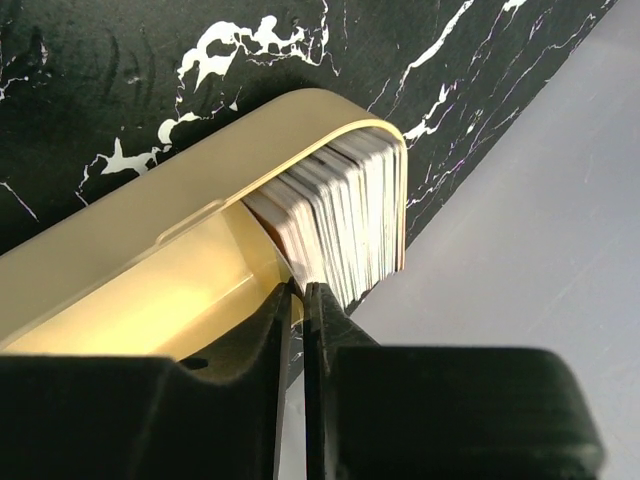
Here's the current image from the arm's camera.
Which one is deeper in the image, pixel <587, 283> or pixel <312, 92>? pixel <587, 283>
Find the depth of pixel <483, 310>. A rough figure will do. 349mm
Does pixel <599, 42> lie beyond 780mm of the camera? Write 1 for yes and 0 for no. 0
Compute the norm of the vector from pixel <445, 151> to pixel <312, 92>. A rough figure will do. 156mm
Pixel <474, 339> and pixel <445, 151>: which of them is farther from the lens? pixel <474, 339>
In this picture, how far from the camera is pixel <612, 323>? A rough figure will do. 297mm
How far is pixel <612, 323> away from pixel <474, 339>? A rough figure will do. 103mm
